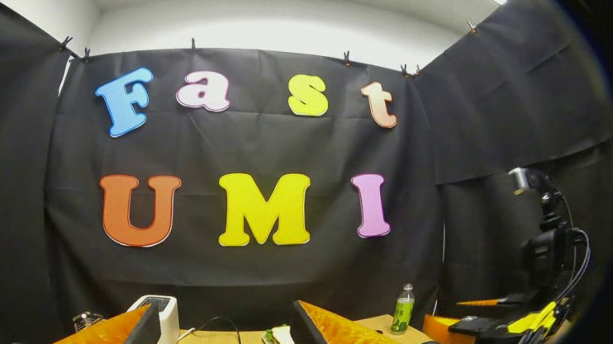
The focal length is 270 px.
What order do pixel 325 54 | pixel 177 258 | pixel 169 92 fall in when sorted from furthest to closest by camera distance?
pixel 325 54 > pixel 169 92 > pixel 177 258

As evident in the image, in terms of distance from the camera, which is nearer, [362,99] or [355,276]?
[355,276]

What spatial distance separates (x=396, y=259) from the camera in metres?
1.029

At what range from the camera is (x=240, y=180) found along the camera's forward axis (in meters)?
0.946

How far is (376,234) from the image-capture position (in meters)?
1.032

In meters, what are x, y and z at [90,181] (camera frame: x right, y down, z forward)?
(-0.784, 0.023, 0.734)

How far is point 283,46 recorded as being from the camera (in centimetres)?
127.8

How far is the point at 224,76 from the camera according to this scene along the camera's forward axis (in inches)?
41.79

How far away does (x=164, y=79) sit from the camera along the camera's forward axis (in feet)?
3.164

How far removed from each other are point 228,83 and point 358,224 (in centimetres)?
85.1

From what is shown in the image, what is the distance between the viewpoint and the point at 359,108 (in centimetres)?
118.8

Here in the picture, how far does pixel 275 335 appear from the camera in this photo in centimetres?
66.7

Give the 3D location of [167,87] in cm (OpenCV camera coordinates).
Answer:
(-56.2, -42.4, 95.6)

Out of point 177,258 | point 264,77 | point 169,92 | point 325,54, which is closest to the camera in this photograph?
point 177,258

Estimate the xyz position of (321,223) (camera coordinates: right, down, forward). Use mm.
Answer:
(64, 223, 999)

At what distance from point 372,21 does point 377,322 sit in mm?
2245

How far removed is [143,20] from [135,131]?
4.608 feet

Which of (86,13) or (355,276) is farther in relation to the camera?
(86,13)

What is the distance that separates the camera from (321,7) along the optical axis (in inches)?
71.03

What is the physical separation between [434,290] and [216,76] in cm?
149.2

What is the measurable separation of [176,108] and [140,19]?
1370mm

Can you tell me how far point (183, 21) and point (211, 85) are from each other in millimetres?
1069

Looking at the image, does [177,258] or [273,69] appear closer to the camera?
[177,258]
